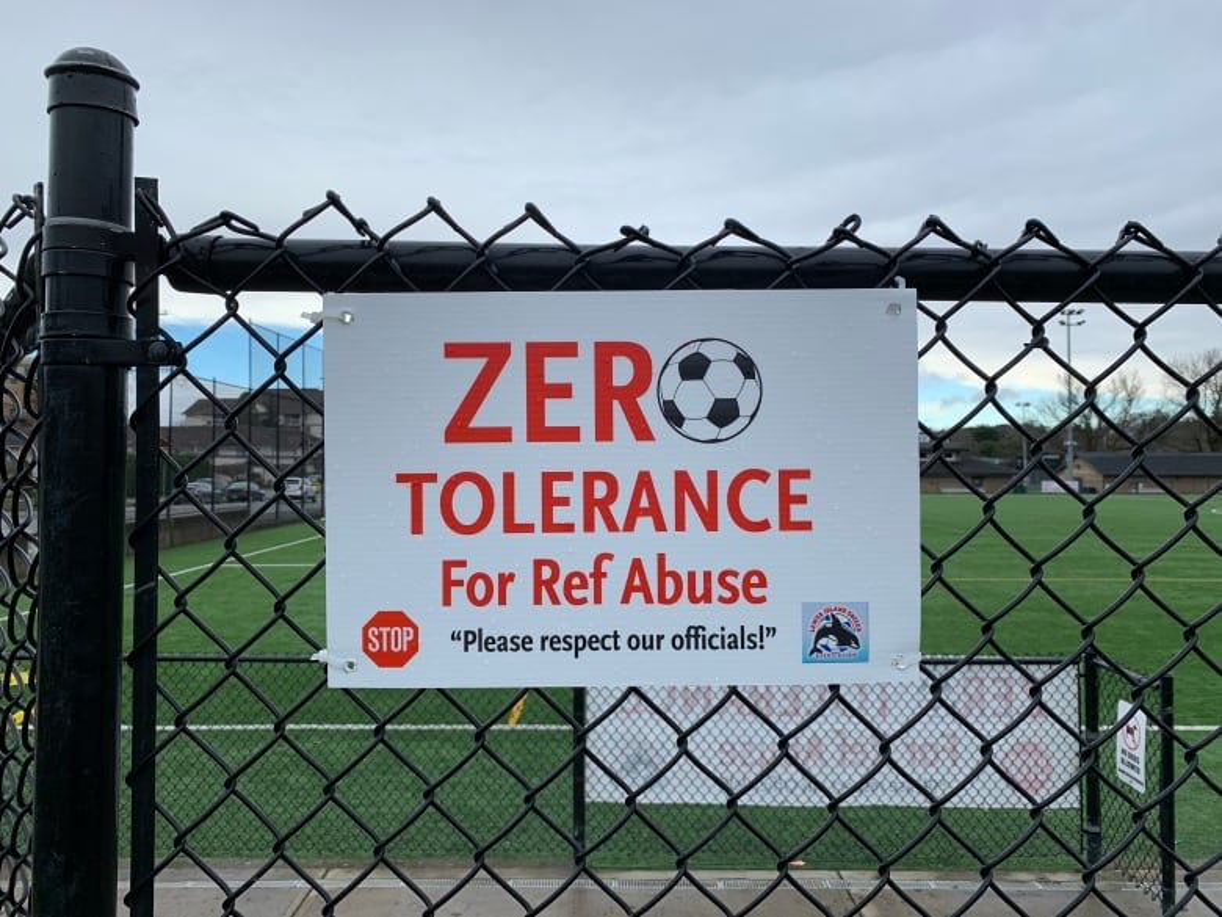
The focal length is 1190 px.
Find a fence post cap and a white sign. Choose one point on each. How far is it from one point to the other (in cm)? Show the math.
Fence post cap: pixel (91, 65), depth ≈ 89.2 cm
White sign: pixel (621, 488), depth ≈ 93.6 cm
Offset in the image plane ≈ 51.0 cm
Depth offset = 93.6 - 89.2 = 4.4 cm
Distance = √(offset in the image plane² + depth offset²) = √(51.0² + 4.4²) = 51.2 cm
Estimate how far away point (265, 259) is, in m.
0.93
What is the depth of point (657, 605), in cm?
93.9
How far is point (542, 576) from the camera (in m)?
0.94
